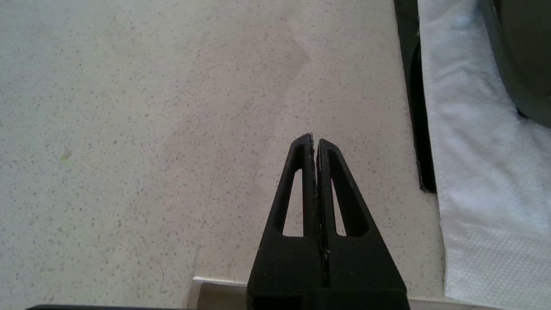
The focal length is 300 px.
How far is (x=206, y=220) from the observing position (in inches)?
11.16

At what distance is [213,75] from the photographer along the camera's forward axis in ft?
1.211

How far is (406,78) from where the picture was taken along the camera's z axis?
371mm

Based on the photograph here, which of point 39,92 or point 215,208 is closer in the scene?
point 215,208

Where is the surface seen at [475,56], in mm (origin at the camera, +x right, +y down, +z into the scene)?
(249, -123, 369)

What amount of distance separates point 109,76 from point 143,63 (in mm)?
43

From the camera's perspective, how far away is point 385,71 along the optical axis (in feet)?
1.242

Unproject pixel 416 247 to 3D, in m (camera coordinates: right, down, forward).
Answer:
(0.129, 0.085, 0.272)

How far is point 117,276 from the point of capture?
261mm

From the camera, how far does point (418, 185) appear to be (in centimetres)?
30.1

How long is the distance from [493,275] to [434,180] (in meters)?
0.096

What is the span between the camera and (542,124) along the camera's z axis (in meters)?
0.294

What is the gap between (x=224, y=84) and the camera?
1.187 ft

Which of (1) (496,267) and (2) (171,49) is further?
(2) (171,49)

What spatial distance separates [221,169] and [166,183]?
0.056 metres

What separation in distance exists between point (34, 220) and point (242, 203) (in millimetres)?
196

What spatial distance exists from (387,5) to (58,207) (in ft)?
1.602

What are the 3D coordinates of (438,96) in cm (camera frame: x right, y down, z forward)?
(18.9, -6.8, 34.6)

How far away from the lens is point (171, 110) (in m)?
0.342

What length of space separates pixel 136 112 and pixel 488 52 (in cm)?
43.1

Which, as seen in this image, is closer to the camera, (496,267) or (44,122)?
(496,267)
